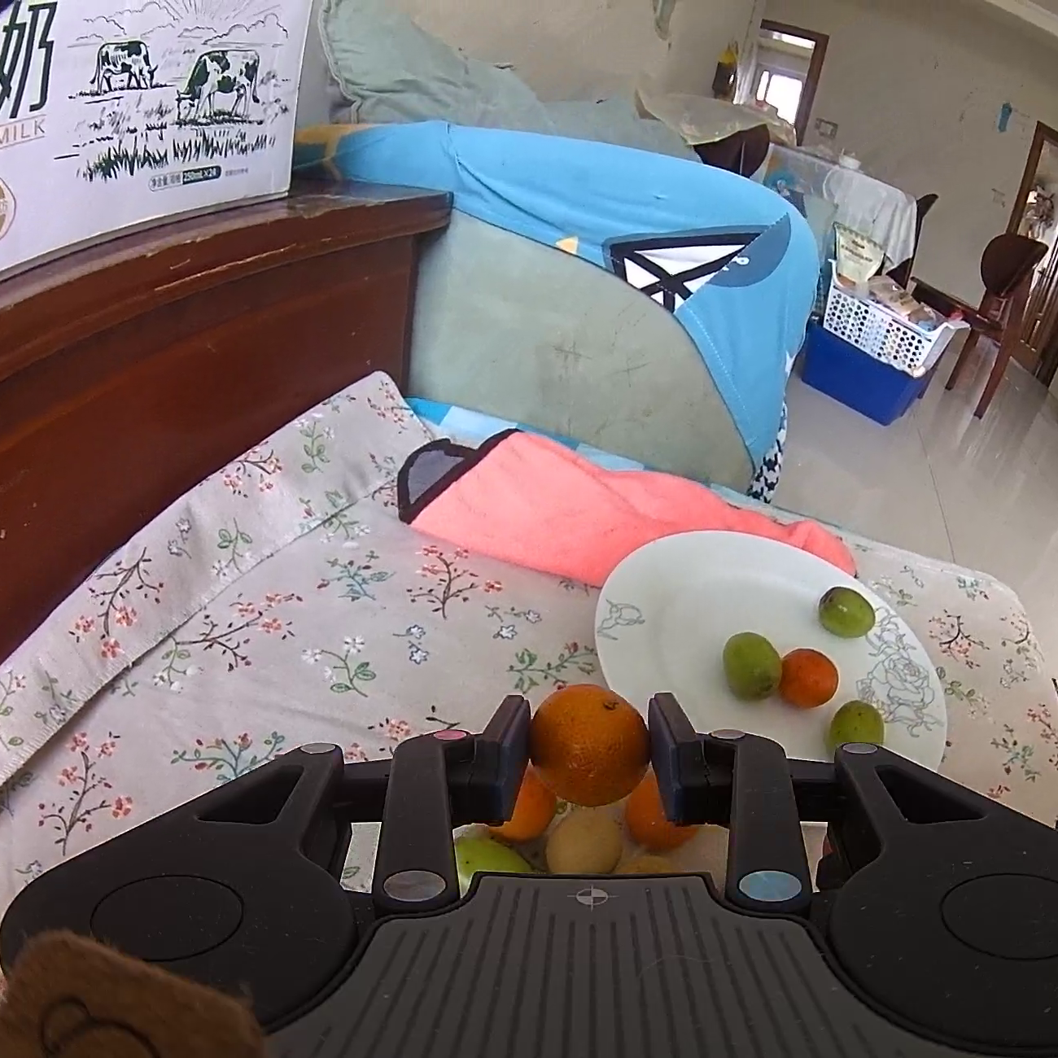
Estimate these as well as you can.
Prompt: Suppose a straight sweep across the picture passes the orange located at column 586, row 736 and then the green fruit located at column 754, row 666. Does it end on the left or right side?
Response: right

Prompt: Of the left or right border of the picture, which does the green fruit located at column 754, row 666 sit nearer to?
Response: right

